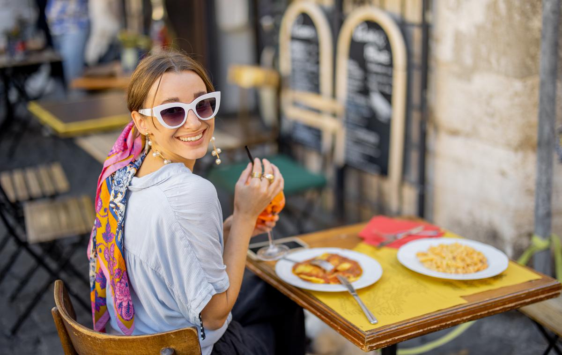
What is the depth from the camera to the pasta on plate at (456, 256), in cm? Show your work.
Opposite edges: (417, 258), (486, 258)
True size across the line of sight ~ 25.4 cm
Apparent size = 486 - 417 = 69 px
Focal length ~ 660 px
Depth = focal length * true size / apparent size = 660 * 25.4 / 69 = 243.0 cm
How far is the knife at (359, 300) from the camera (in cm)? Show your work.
Opposite edges: (340, 275), (375, 323)
True size across the line of sight ~ 20.3 cm
Apparent size = sqrt((375 - 340)**2 + (323 - 275)**2) = 59 px
Depth = focal length * true size / apparent size = 660 * 20.3 / 59 = 227.1 cm
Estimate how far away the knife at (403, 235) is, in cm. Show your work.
Opposite edges: (378, 244), (423, 227)
True size across the line of sight ~ 20.8 cm
Apparent size = sqrt((423 - 378)**2 + (244 - 227)**2) = 48 px
Depth = focal length * true size / apparent size = 660 * 20.8 / 48 = 286.0 cm
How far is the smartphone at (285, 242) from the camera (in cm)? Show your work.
Opposite edges: (248, 254), (304, 242)
True size across the line of sight ~ 24.4 cm
Apparent size = sqrt((304 - 248)**2 + (254 - 242)**2) = 57 px
Depth = focal length * true size / apparent size = 660 * 24.4 / 57 = 282.5 cm
